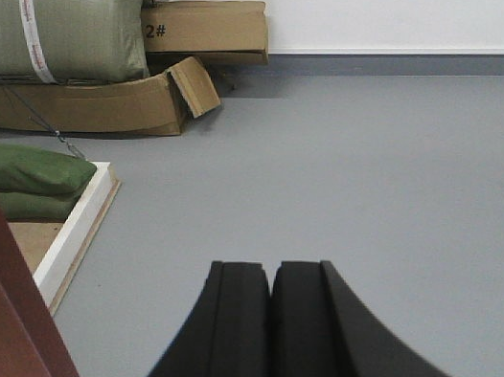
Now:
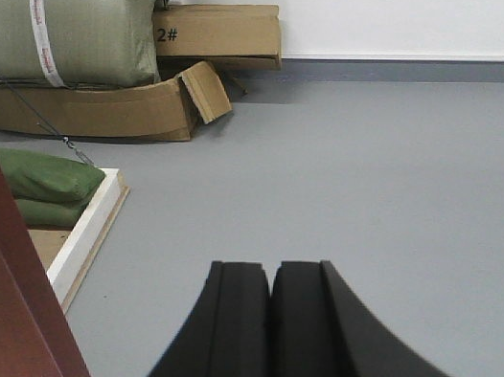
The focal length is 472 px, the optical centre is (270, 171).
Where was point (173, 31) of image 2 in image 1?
[162, 27]
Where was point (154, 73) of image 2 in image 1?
[144, 68]
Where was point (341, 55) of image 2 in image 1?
[327, 49]
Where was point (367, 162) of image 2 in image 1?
[352, 153]
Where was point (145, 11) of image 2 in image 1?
[133, 7]
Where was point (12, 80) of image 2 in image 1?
[3, 77]
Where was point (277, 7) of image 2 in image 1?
[263, 3]
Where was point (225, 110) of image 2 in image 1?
[214, 105]
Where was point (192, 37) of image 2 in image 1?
[180, 33]
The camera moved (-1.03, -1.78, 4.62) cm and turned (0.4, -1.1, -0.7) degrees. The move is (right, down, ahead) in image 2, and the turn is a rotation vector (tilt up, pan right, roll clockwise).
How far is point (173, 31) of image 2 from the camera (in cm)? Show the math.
Match in image 1: (162, 27)
Lens distortion: small
Without the rotation = (162, 27) rotated by (-0.4, 1.1, 0.7) degrees = (173, 30)
Parallax in y = 30 - 31 = -1 px, too small to triangulate
Depth by eye ≈ 190.3 cm
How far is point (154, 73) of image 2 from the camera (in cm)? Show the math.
Match in image 1: (144, 68)
Lens distortion: small
Without the rotation = (144, 68) rotated by (-0.4, 1.1, 0.7) degrees = (155, 70)
Parallax in y = 70 - 73 = -3 px, too small to triangulate
Depth by eye ≈ 170.7 cm
